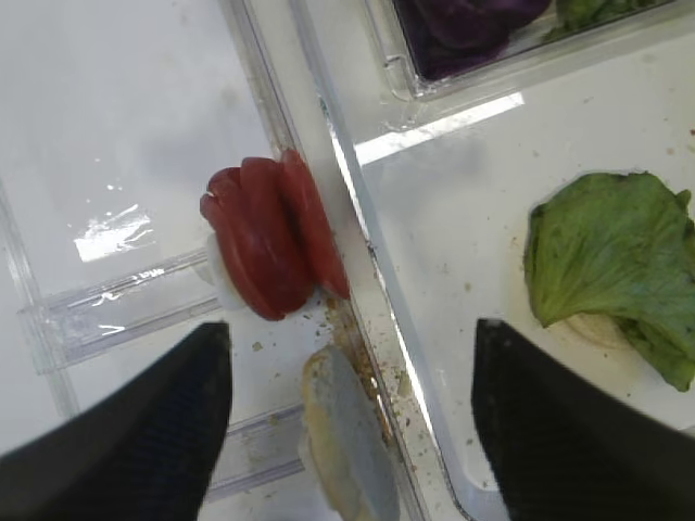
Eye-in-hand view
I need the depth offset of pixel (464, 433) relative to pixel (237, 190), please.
I'd say 0.048 m.
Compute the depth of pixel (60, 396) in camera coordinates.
Pixel (60, 396) sits about 0.310 m away.
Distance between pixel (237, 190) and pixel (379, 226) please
That's roughly 0.088 m.
